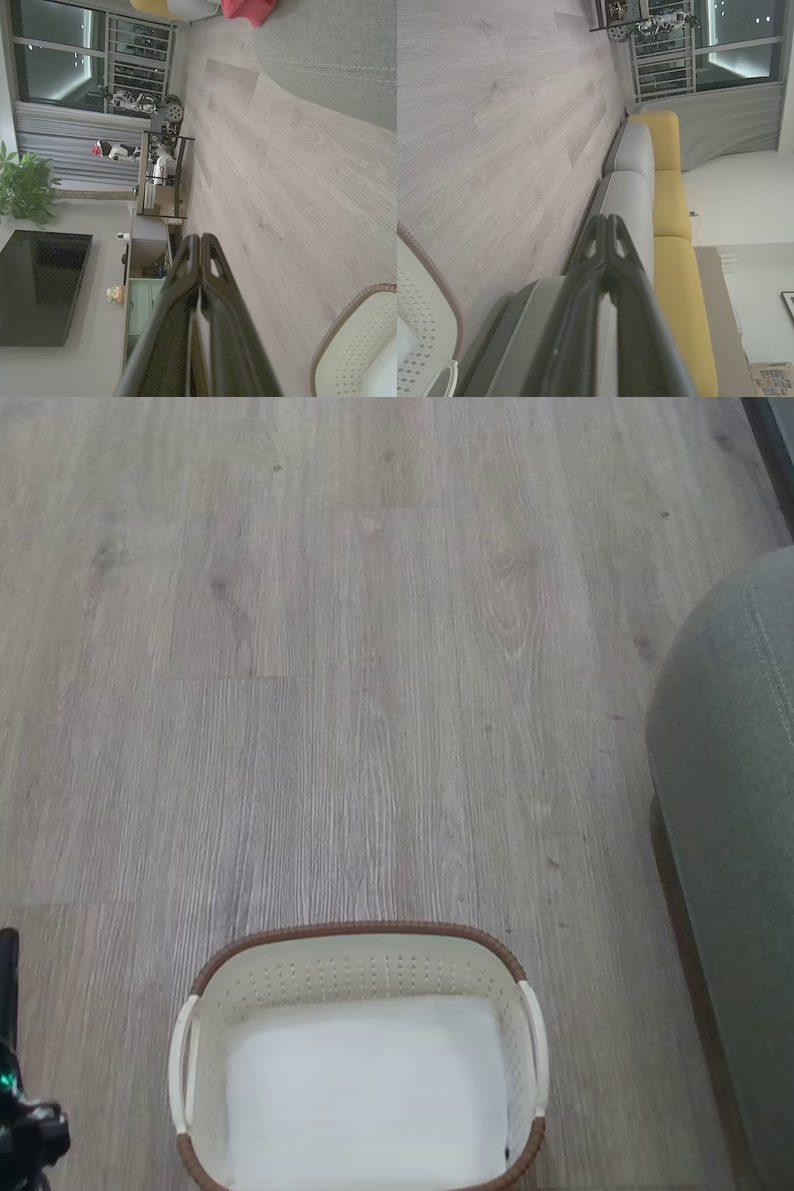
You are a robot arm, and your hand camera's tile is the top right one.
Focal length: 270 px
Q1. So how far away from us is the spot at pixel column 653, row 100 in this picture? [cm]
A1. 376.3 centimetres, roughly.

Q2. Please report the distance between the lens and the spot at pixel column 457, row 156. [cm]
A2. The spot at pixel column 457, row 156 sits about 68.9 centimetres away.

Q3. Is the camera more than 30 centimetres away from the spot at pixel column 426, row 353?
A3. yes

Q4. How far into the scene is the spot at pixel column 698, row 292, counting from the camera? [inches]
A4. The depth is 67.2 inches.

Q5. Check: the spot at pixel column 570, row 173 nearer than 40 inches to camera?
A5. no

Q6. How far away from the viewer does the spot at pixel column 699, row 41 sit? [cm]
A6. It's roughly 348.1 centimetres from the lens.

